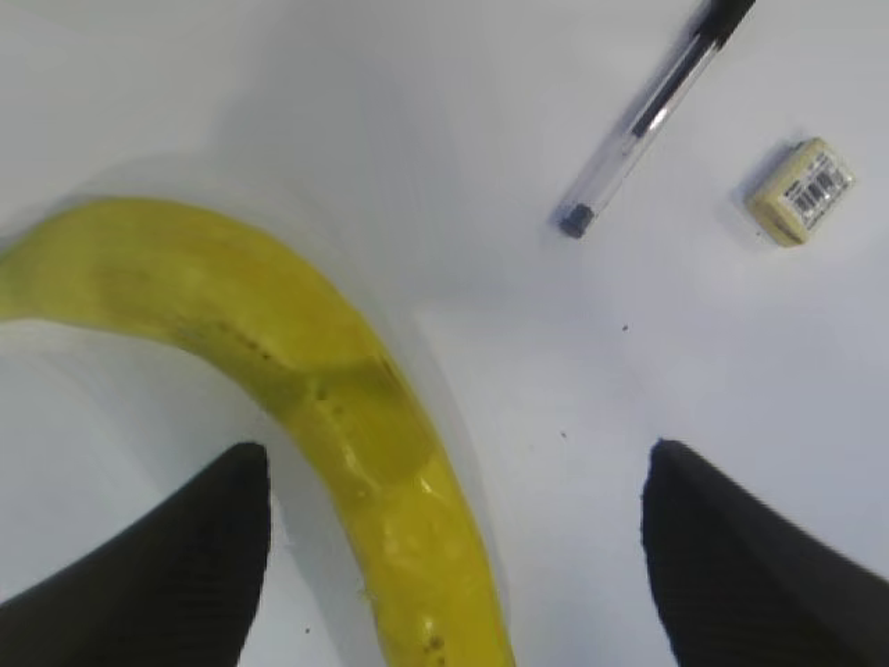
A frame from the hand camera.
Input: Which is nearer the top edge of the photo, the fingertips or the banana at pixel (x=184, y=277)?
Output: The banana at pixel (x=184, y=277) is closer to the top edge than the fingertips.
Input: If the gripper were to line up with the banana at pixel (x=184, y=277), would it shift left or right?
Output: Left for the banana at pixel (x=184, y=277).
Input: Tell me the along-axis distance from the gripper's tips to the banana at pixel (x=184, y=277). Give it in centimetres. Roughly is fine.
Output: 5 centimetres or so.
